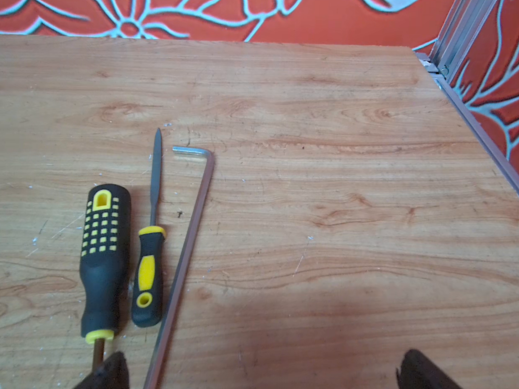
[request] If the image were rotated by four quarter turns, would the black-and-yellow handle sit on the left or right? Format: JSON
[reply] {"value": "left"}
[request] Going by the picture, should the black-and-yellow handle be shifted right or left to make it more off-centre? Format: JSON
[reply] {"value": "left"}
